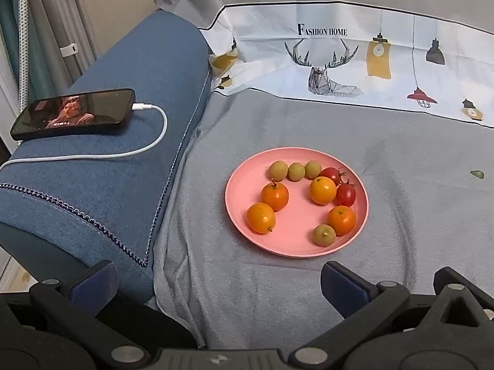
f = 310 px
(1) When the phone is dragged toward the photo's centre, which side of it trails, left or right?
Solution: Left
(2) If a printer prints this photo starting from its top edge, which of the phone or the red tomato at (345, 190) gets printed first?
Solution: The phone
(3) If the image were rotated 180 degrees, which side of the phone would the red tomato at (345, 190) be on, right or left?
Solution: Left
